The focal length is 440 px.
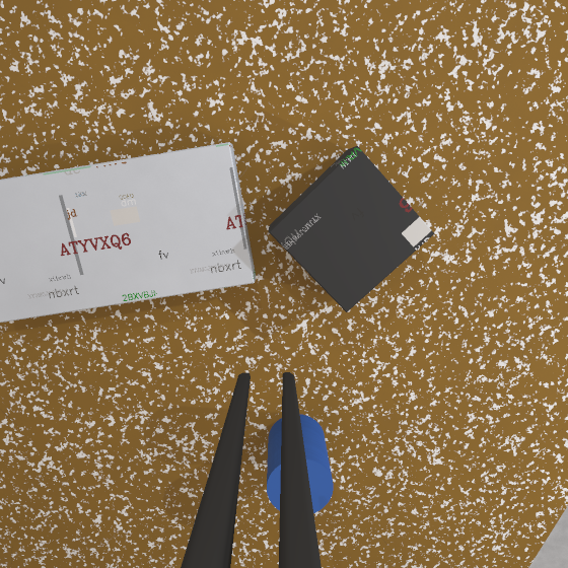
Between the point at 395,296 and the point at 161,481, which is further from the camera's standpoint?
the point at 161,481

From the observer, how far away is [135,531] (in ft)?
1.251

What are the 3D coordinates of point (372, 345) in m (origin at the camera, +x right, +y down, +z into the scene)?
(0.069, 0.048, 0.344)

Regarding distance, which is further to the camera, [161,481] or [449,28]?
[161,481]

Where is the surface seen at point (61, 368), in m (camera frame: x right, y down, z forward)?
(-0.174, 0.066, 0.345)

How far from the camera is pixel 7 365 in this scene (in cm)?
34.3

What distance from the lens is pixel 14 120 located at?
30.1 cm

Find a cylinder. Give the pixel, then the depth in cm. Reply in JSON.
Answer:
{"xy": [313, 462], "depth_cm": 30.1}

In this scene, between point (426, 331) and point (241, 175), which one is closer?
point (241, 175)

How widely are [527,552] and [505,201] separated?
1.028 ft

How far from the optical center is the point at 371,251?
285 millimetres

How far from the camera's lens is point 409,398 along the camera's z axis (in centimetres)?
35.5

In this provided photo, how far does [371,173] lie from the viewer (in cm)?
27.3

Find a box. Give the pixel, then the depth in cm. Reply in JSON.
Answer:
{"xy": [350, 228], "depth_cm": 28.1}

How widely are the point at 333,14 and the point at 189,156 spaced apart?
0.133 meters

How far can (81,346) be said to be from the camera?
34.1 centimetres

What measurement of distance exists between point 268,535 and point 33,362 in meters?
0.244

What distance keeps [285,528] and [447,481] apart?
31.6 cm

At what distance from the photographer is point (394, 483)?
1.226 ft
